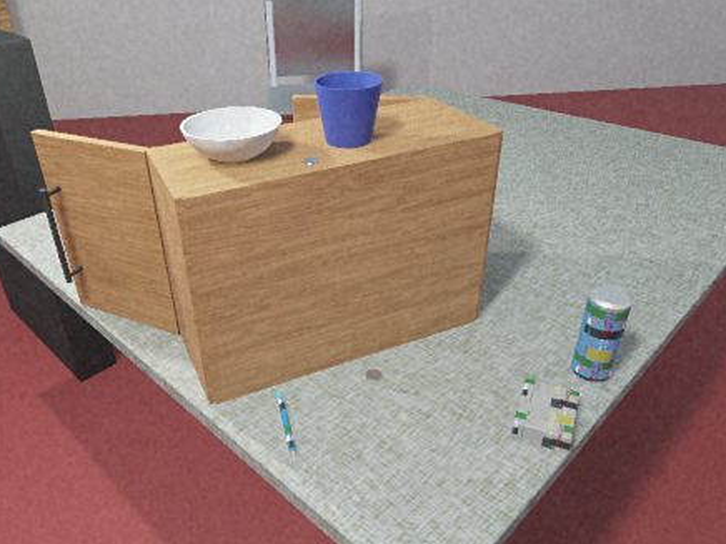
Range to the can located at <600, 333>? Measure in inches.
33.0 inches

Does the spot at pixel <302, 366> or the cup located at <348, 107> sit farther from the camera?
The spot at pixel <302, 366>

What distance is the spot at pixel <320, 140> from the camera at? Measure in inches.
31.9 inches

